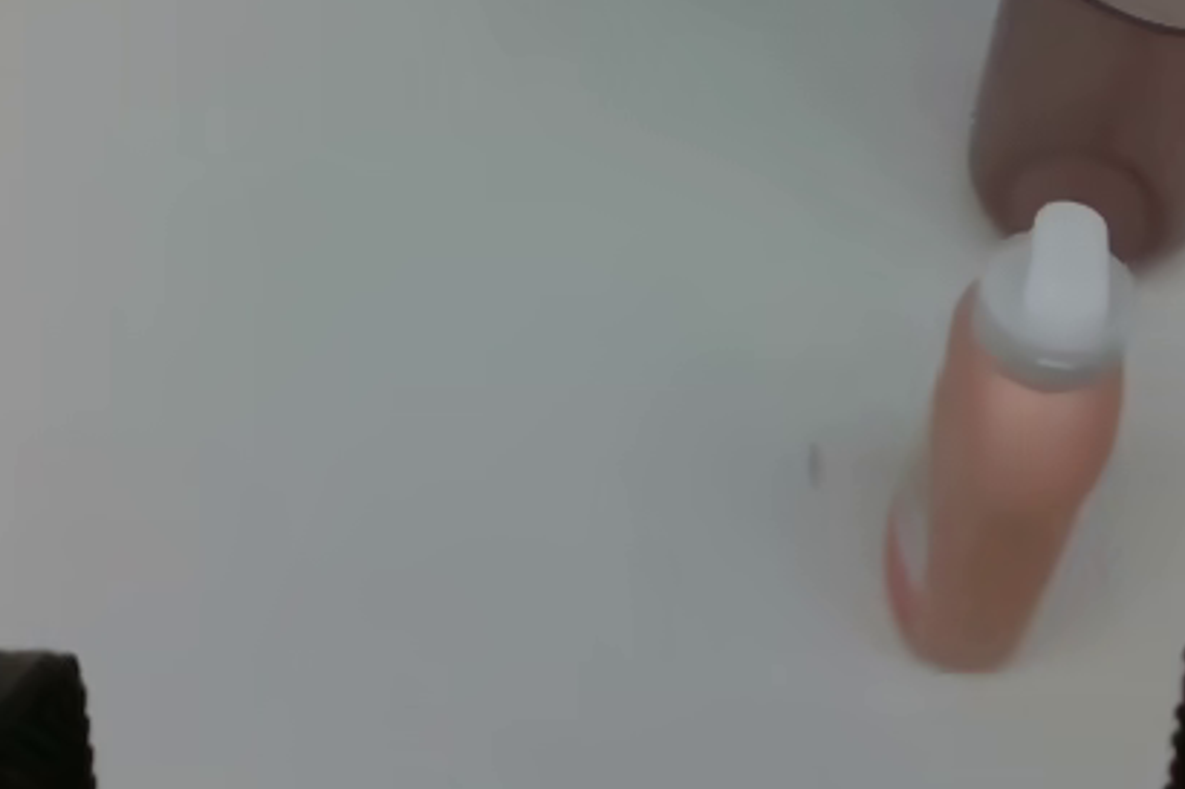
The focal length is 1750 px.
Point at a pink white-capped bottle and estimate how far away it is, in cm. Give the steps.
Pixel: (1007, 489)
Opposite edges: (932, 411), (1105, 466)
Span in the image = sqrt((1105 - 932)^2 + (466 - 411)^2) = 182 px
Real span ≈ 3.4 cm
Depth = focal length * real span / span in the image = 1750 * 3.4 / 182 = 32.7 cm
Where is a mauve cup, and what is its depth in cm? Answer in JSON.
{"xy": [1154, 24], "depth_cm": 37.5}
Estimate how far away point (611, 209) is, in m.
0.47
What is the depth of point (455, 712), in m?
0.39
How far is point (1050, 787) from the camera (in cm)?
38.0
